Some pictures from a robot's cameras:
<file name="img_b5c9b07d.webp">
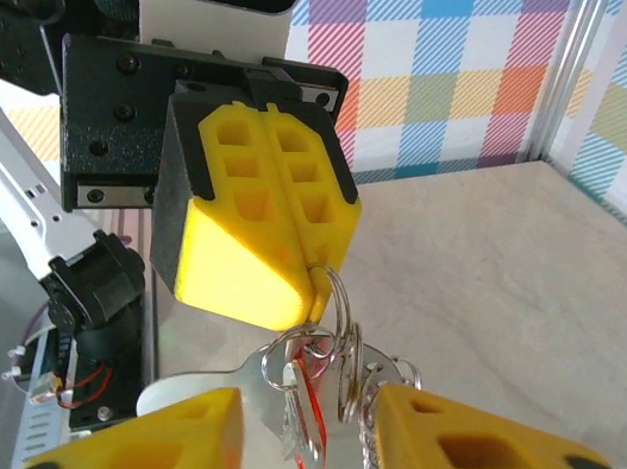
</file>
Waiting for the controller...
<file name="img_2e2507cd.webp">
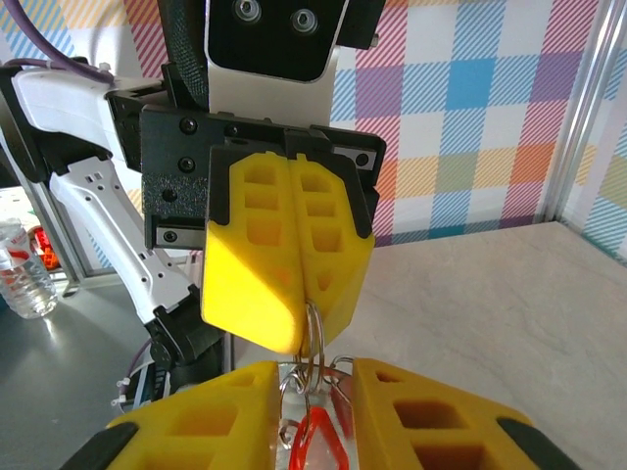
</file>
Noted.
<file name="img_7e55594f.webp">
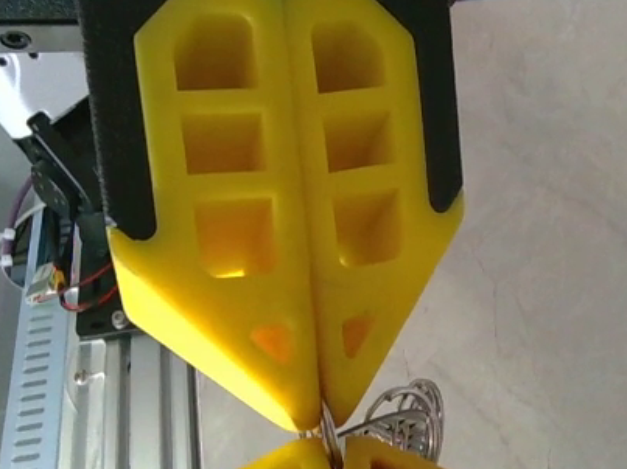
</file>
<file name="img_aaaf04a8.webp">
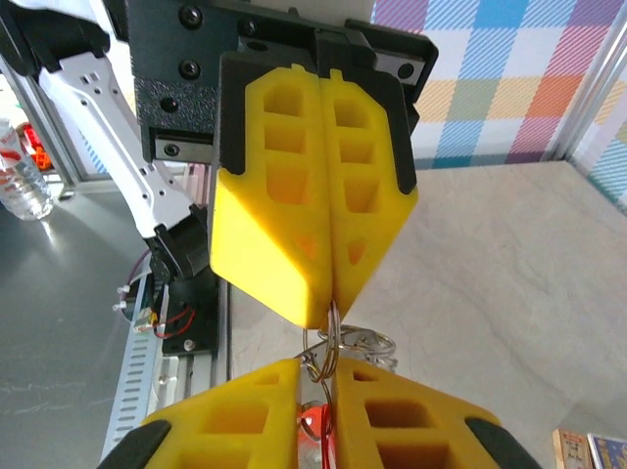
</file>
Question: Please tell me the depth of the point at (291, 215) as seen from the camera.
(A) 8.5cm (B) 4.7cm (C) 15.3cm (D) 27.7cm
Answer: (A)

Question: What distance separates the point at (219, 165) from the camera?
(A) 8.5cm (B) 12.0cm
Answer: (A)

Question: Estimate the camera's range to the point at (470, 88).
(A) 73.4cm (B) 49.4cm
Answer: (A)

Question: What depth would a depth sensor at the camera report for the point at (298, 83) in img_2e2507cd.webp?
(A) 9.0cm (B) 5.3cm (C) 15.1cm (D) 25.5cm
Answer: (C)

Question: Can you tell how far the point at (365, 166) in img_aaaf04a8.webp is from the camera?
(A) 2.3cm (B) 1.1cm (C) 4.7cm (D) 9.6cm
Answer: (D)

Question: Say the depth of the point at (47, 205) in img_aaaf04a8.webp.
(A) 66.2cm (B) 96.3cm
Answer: (A)

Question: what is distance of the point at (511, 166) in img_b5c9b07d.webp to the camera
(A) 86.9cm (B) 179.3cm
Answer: (A)

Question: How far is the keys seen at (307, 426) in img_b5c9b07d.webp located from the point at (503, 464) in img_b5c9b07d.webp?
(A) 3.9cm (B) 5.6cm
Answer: (B)

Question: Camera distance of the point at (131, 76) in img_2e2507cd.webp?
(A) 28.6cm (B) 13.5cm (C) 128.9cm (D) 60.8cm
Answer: (D)

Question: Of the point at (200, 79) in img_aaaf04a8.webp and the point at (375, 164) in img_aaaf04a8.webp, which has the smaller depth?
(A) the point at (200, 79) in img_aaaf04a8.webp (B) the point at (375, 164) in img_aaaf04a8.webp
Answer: (B)

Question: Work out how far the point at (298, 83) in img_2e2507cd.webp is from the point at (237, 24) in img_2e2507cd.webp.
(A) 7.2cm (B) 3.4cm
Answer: (B)

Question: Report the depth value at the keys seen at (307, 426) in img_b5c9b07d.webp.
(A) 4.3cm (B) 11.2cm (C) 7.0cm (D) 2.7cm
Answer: (B)

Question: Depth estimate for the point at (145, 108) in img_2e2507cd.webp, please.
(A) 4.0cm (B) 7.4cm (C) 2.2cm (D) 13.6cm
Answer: (D)

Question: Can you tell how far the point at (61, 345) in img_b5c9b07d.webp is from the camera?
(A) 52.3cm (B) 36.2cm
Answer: (A)

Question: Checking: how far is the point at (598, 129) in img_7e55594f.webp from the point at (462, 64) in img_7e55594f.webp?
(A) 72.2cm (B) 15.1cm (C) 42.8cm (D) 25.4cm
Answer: (B)

